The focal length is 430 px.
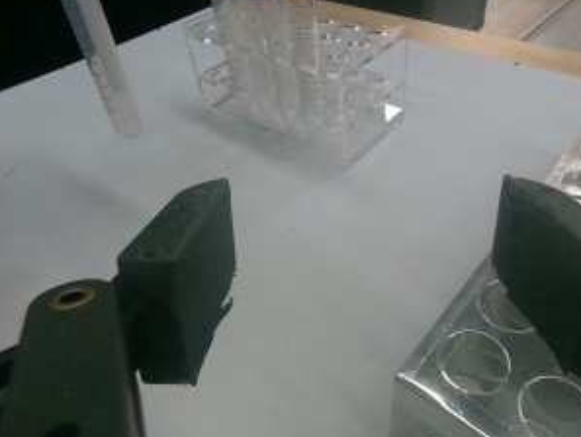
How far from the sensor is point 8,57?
0.62 meters

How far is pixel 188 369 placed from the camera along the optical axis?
7.7cm

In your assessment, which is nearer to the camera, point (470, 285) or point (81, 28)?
point (470, 285)

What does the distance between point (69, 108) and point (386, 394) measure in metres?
0.38

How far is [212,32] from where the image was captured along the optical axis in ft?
1.08

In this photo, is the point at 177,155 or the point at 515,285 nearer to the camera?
the point at 515,285

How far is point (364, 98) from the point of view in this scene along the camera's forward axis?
0.29 meters

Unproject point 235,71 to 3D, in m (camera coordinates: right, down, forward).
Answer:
(-0.041, -0.113, 0.330)

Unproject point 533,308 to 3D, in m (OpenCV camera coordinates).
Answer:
(0.052, 0.019, 0.086)

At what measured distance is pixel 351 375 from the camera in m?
0.19

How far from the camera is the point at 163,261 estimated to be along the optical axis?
7.2 cm

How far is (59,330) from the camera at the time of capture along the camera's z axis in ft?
0.21

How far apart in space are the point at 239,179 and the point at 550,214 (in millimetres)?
246

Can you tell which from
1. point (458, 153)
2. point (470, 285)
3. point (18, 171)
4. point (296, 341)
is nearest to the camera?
point (470, 285)

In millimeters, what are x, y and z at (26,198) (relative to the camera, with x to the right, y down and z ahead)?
(-187, -14, 322)

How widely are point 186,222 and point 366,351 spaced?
0.14 m

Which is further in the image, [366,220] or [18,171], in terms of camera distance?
[18,171]

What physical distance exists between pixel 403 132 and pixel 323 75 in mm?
90

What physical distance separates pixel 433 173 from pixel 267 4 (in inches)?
6.09

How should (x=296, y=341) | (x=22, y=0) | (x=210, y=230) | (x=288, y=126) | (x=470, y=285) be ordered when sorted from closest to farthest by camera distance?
(x=210, y=230) < (x=470, y=285) < (x=296, y=341) < (x=288, y=126) < (x=22, y=0)

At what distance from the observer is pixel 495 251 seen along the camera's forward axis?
10.4 cm

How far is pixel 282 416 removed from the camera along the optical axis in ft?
0.61
